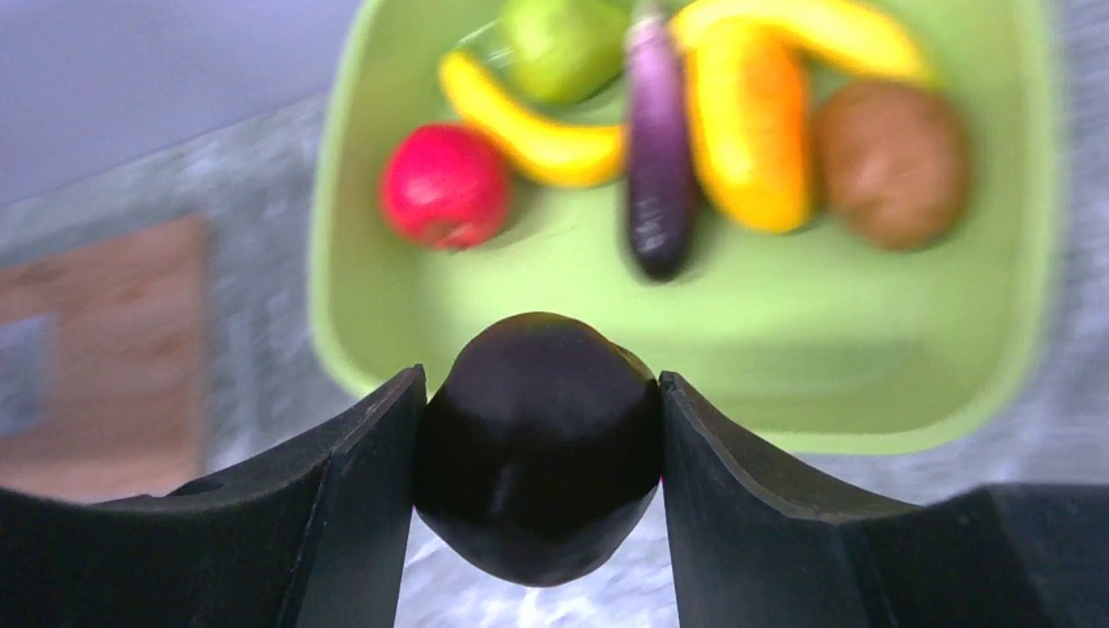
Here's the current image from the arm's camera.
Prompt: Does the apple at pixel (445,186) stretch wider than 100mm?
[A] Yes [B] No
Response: [B] No

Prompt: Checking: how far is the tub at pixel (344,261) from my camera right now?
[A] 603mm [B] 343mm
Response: [B] 343mm

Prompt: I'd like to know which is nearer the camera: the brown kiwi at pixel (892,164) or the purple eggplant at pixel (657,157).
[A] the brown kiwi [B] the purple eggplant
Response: [A] the brown kiwi

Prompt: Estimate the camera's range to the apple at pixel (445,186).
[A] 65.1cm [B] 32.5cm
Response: [B] 32.5cm

